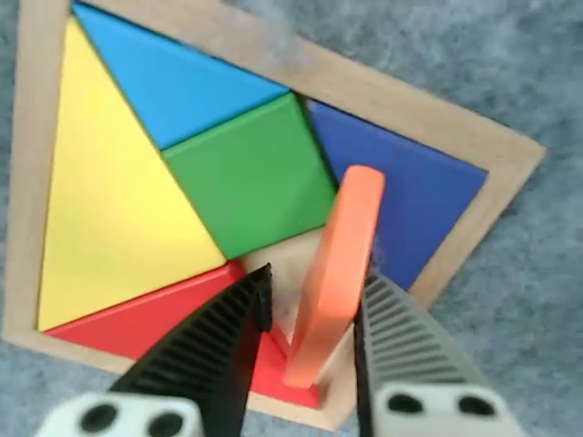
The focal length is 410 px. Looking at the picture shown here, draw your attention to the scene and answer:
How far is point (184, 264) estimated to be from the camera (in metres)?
0.116

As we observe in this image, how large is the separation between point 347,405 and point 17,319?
112 millimetres

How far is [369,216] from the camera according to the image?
0.090 m

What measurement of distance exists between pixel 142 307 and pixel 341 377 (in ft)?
0.229

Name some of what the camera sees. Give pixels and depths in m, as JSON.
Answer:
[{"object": "green square", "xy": [250, 174], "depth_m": 0.101}, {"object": "yellow triangle", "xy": [110, 201], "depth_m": 0.108}, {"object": "square light-wood tray", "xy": [410, 113], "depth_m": 0.093}]

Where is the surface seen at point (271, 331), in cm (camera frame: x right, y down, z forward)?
(-0.6, 3.6, 13.0)

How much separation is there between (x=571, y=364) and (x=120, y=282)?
0.495 feet

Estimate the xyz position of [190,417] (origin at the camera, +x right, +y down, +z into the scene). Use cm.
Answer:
(-1.7, 3.4, 7.2)

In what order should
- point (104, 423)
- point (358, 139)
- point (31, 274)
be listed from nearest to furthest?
point (104, 423), point (358, 139), point (31, 274)

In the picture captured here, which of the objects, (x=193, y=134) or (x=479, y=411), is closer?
(x=479, y=411)

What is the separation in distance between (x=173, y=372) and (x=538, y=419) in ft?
0.474

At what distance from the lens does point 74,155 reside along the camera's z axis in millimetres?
101

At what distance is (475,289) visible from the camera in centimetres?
12.6

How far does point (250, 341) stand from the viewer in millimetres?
109

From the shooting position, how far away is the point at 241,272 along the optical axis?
0.121 meters

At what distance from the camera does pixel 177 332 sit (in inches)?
3.79

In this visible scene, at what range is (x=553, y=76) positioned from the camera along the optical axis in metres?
0.096

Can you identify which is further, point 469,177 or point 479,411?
point 469,177
